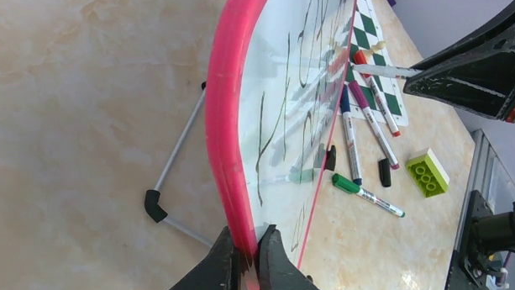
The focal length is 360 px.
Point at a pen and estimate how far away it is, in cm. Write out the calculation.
Location: (354, 87)
Edges: (351, 81), (397, 168)
Span in pixels = sqrt((397 - 351)^2 + (168 - 81)^2) = 98 px
Actual span ≈ 14.1 cm
Distance from the camera = focal length * actual span / span in pixels = 360 * 14.1 / 98 = 51.8 cm
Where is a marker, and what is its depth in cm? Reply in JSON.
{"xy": [339, 181], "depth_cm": 43.2}
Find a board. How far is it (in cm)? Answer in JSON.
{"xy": [366, 36], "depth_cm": 60.1}
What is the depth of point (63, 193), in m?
0.246
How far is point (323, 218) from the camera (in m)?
0.405
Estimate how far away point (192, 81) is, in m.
0.344
